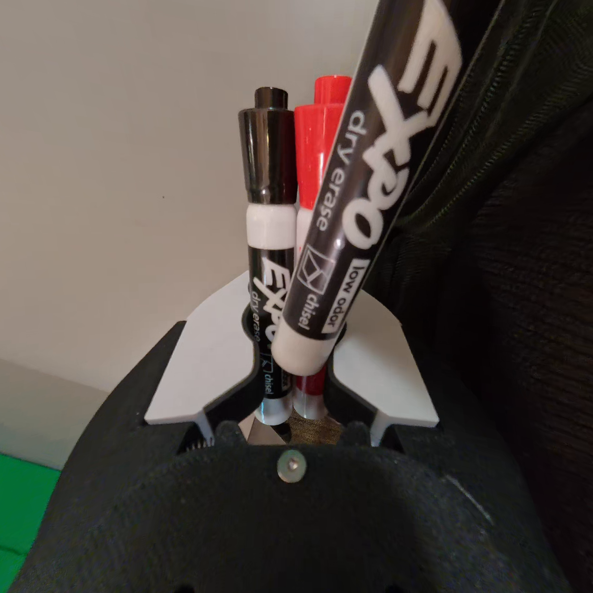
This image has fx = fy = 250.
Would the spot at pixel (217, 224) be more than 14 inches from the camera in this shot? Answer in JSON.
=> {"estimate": false}
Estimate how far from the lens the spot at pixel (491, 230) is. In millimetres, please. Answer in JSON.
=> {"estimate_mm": 146}
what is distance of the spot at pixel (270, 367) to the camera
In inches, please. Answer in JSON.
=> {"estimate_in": 3.7}
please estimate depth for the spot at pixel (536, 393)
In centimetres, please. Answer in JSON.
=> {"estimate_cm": 11.7}
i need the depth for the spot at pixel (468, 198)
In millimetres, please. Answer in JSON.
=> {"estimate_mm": 171}
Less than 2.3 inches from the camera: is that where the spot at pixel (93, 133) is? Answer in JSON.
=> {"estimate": false}
